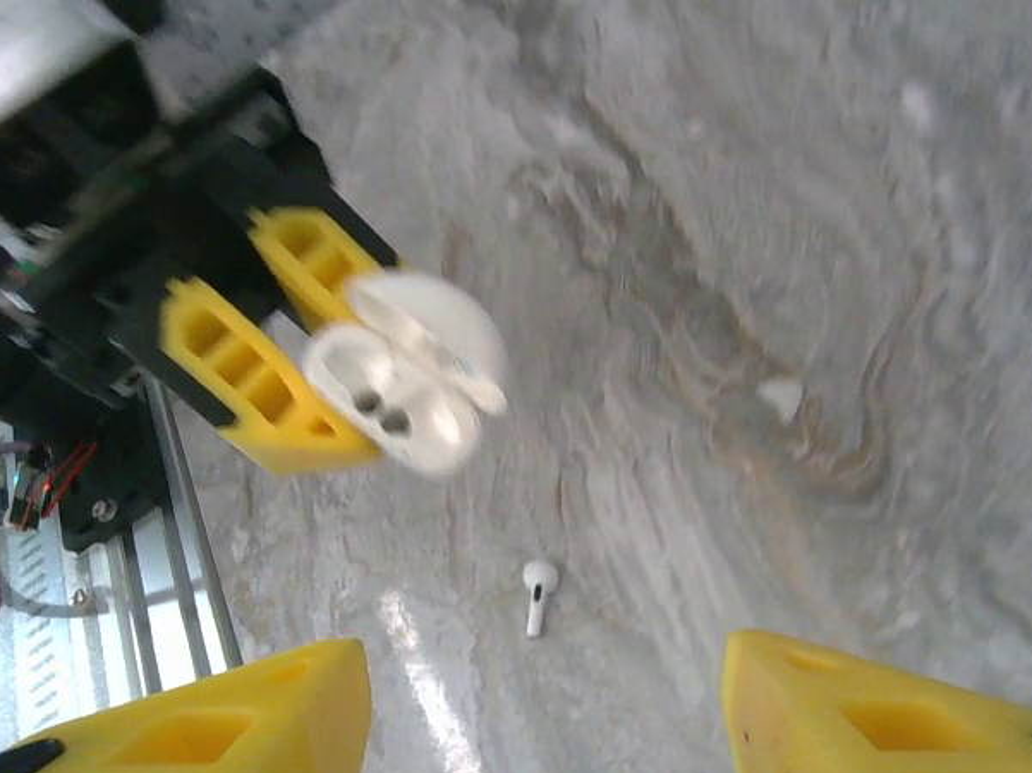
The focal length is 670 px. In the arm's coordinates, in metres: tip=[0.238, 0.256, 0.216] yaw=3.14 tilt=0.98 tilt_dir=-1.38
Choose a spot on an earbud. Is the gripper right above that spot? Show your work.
Earbud: pixel (541, 576)
Going straight down, the gripper lands at: (691, 740)
Gap right in the image: about -0.057 m
Gap up in the image: about 0.069 m
Image right, in the arm's axes = (cos(yaw), sin(yaw)) = (cos(3.14), sin(3.14)) = (-1.000, 0.002)
Image up, in the arm's axes = (-sin(yaw), cos(yaw)) = (-0.002, -1.000)
Move = gap right * image right + gap up * image up = -0.057 * (-1.000, 0.002) + 0.069 * (-0.002, -1.000) = (0.057, -0.069) m
New position = tip + move = (0.238, 0.256) + (0.057, -0.069) = (0.295, 0.187) m
Distance to move = sqrt(0.057^2 + (-0.069)^2) = 0.089 m
Lined up (within 0.02 m)? 0.089 >= 0.02, so no
